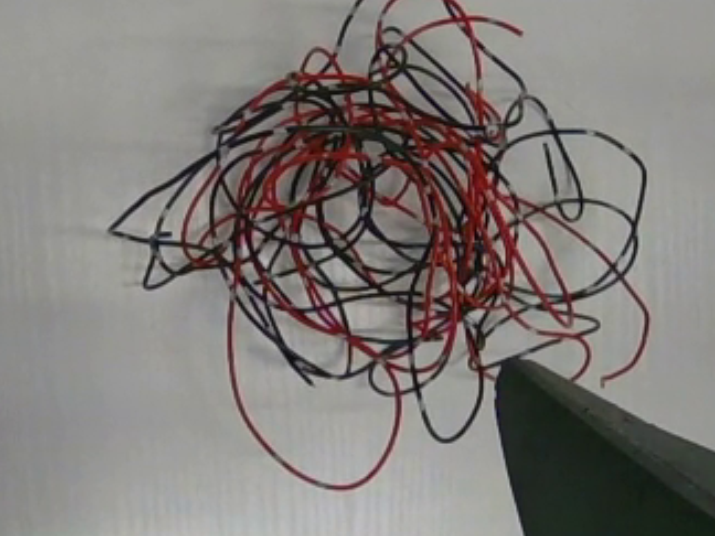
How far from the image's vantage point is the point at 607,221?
0.315m

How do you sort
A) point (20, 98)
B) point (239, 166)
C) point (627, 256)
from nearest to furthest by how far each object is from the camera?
point (20, 98) → point (239, 166) → point (627, 256)

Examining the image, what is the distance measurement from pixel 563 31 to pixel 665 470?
0.237 metres

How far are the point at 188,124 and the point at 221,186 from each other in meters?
0.022

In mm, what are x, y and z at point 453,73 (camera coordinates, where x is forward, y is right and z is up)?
(294, 30, 64)

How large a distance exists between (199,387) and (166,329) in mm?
21

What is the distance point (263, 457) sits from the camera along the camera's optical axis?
277 millimetres

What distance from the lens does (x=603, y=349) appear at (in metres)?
0.316

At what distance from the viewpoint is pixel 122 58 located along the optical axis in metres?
0.259

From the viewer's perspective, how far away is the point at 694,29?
12.76 inches

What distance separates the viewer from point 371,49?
11.23 inches

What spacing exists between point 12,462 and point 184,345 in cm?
6.4

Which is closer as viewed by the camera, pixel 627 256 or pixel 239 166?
pixel 239 166

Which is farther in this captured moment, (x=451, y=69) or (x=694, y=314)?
(x=694, y=314)

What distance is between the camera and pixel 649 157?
0.320m

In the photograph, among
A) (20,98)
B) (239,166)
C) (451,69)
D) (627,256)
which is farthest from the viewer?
(627,256)

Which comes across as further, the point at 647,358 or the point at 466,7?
the point at 647,358

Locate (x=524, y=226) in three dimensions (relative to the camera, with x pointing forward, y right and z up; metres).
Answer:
(0.302, 0.054, 0.013)

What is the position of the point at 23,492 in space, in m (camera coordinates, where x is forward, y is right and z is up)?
(0.251, -0.104, -0.070)

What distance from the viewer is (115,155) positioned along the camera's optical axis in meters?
0.259

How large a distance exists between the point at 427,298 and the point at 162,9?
12.5 centimetres

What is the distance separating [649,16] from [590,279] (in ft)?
0.312

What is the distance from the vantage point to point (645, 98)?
31.9cm
